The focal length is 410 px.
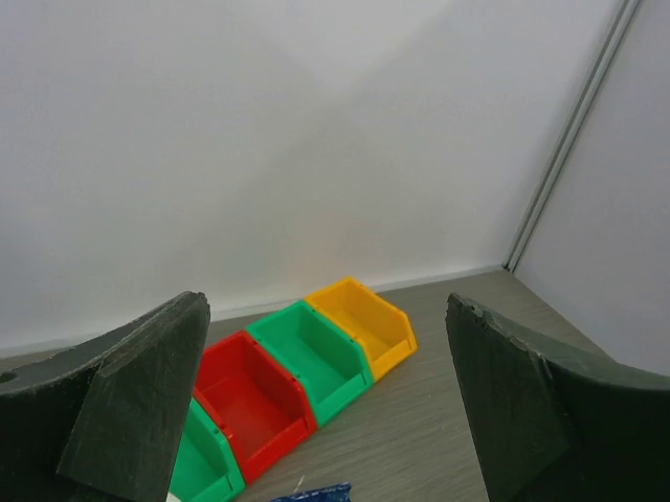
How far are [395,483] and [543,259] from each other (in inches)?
26.73

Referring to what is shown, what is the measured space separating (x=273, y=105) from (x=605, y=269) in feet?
2.44

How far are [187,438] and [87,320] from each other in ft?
0.96

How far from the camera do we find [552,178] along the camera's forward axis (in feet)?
3.06

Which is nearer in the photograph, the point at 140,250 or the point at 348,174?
the point at 140,250

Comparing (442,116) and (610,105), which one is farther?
(610,105)

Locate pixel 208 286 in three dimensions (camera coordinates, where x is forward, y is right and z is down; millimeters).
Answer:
(747, -231, 60)

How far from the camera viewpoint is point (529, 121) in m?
0.84

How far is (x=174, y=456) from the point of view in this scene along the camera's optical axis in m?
0.12

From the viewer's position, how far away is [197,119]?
0.58 m

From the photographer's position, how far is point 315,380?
0.66 m

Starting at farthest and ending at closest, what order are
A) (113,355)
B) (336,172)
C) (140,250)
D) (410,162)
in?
(410,162)
(336,172)
(140,250)
(113,355)

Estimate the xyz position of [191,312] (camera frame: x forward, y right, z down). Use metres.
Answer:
(0.130, -0.046, 0.019)

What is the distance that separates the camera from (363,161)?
73.5cm

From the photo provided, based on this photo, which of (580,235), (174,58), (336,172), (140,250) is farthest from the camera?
(580,235)

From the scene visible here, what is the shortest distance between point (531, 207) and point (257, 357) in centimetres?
74.9

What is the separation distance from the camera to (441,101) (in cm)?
73.1

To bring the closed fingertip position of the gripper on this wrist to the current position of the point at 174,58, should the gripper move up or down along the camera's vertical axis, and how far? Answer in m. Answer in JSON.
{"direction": "up", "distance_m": 0.272}

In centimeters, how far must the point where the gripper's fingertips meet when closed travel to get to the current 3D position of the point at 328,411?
47.7

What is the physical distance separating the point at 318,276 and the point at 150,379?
0.74 m

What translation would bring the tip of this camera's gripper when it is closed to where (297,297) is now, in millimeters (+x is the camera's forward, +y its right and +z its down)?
(701, -76, 74)

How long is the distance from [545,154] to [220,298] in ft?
2.52

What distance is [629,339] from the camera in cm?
81.9

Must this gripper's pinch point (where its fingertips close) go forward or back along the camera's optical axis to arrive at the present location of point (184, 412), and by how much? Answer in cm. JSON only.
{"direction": "back", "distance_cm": 2.4}

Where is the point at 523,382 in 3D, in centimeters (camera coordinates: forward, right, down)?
(9.0, 4.1, 2.9)

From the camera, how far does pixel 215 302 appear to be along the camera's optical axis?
770 millimetres

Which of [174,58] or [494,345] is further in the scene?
[174,58]
